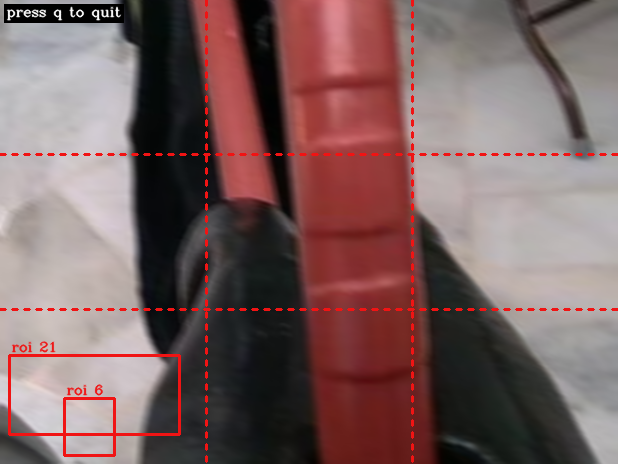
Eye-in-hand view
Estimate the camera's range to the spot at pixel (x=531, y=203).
115.0 centimetres

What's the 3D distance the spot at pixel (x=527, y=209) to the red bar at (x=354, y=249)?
112.9 centimetres

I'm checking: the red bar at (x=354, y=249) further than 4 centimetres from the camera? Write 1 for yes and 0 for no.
1

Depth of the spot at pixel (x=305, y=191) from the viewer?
6.9 centimetres

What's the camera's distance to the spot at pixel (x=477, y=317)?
7.5 centimetres

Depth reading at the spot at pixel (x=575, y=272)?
104.6 centimetres

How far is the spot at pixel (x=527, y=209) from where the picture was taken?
114.1 centimetres

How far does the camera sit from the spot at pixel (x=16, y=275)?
105.3 centimetres

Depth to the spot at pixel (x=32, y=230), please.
111.4 centimetres

